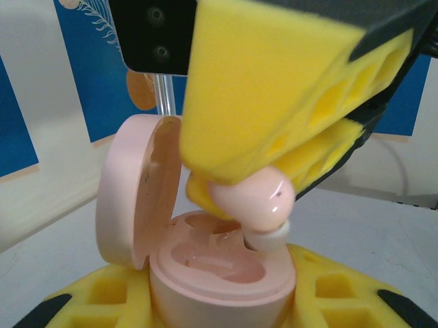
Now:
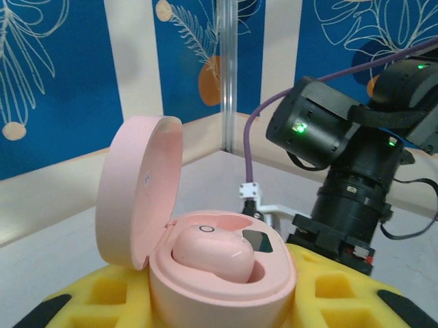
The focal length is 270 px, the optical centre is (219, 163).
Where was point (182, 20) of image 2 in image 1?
[95, 9]
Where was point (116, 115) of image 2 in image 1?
[17, 130]
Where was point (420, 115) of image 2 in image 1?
moved
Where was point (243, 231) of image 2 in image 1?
moved
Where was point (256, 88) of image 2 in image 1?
hidden
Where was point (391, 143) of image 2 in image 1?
moved
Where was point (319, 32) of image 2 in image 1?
hidden
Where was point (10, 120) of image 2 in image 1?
out of view
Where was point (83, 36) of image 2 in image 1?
out of view
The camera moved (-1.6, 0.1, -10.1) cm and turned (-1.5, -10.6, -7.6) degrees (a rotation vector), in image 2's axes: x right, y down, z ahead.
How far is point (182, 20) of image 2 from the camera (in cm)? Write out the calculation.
Match in image 1: (95, 9)
Lens distortion: small
Without the rotation = (95, 9) rotated by (1.5, 10.6, 7.6) degrees = (170, -3)
Disparity in y = -3 - 20 = -23 px
Pixels from centre = -3 - 163 = -166 px
Depth = (focal length * move down - pixels from centre * move ahead) / disparity = (270 * 0.1 - (-166) * (-10.1)) / (-23) = (27 - 1676.6) / (-23) = -1649.6 / (-23) = 71.7 cm
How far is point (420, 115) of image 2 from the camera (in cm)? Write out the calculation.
Match in image 1: it moved, so can't triangulate
Estimated depth ~ 20.5 cm
